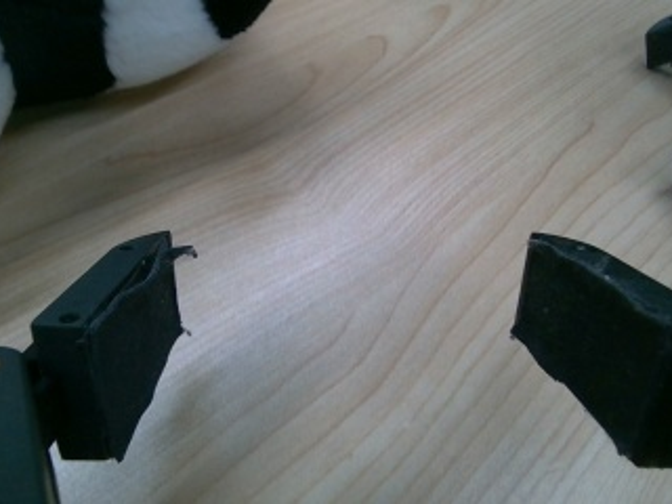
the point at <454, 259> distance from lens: 6.5 inches
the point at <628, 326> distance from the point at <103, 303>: 3.2 inches
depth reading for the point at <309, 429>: 5.0 inches
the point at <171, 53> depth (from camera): 5.4 inches
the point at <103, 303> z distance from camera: 2.7 inches
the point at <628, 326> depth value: 2.8 inches
